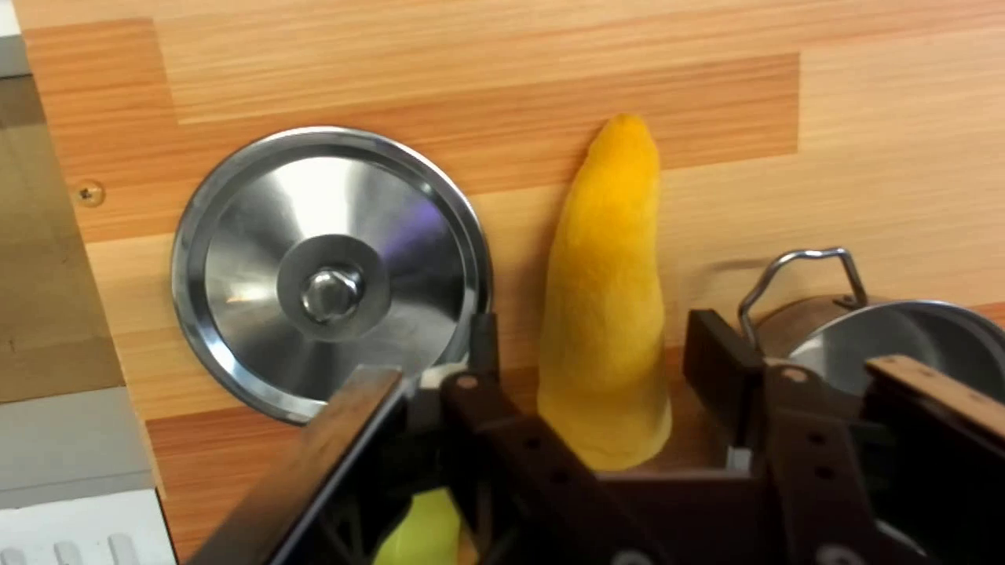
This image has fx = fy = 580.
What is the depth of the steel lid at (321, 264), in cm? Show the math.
Physical span ~ 10.0 cm
Edges: (180, 323), (470, 204)
Apparent span = sqrt((470 - 180)**2 + (323 - 204)**2) = 313 px
Depth = focal length * physical span / apparent span = 580 * 10.0 / 313 = 18.5 cm
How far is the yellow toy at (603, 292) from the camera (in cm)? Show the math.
Physical span ~ 3.5 cm
Edges: (544, 296), (662, 290)
Apparent span = sqrt((662 - 544)**2 + (296 - 290)**2) = 118 px
Depth = focal length * physical span / apparent span = 580 * 3.5 / 118 = 17.2 cm
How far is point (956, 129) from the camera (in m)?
0.193
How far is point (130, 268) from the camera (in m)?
0.185
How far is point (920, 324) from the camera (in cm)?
19.1
